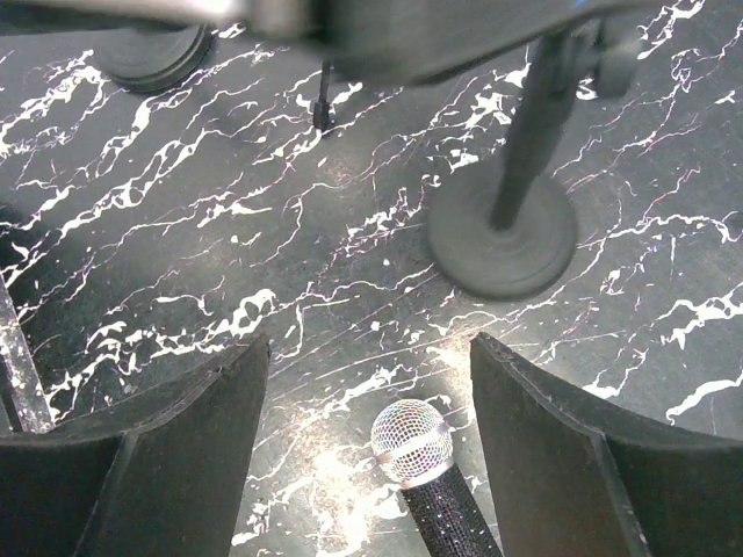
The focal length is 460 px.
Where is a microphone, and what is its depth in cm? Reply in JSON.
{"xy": [411, 438], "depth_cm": 26.6}
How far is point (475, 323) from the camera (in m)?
0.326
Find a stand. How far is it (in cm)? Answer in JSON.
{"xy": [502, 238], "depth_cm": 32.9}
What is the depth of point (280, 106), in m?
0.394
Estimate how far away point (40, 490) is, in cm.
5.1
